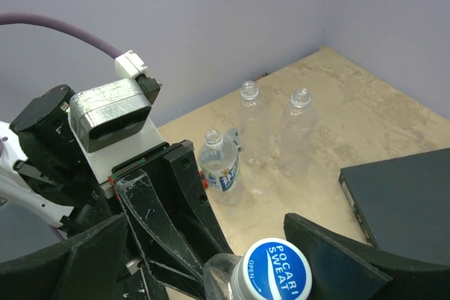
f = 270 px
Query: Is the labelled bottle at (299, 115) supposed to come closer to the camera or go farther from the camera to get to the blue-and-white bottle cap at (272, 273)?
Result: closer
Query: Tell me: left or right, which way does the blue-and-white bottle cap at (272, 273) have to move in this photo to be in line with the gripper?
Result: left
Query: For the blue-and-white bottle cap at (272, 273) to reach the labelled bottle at (299, 115), which vertical direction in the image does it need to move?
Result: up
Query: Which way do you shift the gripper sideways to narrow the gap between it and the labelled bottle at (299, 115)?
Result: right
